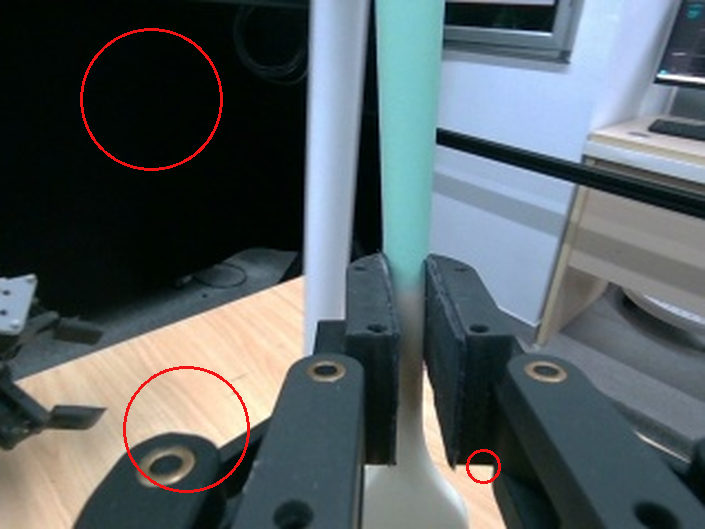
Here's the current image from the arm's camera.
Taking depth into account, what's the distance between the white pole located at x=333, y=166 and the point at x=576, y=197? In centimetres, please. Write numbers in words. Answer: One hundred thirty-eight centimetres.
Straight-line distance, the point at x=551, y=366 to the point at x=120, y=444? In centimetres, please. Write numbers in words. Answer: Fifty centimetres.
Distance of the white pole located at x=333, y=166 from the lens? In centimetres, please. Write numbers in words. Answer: Eighteen centimetres.
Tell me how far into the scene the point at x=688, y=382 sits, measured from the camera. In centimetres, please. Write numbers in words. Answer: One hundred forty-nine centimetres.
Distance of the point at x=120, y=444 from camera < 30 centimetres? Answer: No.
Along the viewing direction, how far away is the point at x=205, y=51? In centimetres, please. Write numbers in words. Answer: One hundred forty-five centimetres.
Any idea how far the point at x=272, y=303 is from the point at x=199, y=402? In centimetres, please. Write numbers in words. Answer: Twenty-one centimetres.
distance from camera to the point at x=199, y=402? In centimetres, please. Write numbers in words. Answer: Fifty-two centimetres.
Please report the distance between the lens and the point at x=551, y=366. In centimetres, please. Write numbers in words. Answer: Seven centimetres.
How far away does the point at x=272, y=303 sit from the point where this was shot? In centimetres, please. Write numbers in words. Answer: Seventy centimetres.
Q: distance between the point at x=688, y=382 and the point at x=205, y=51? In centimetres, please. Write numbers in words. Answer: One hundred eighty-three centimetres.
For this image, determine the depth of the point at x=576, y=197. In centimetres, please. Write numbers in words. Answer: One hundred thirty-eight centimetres.
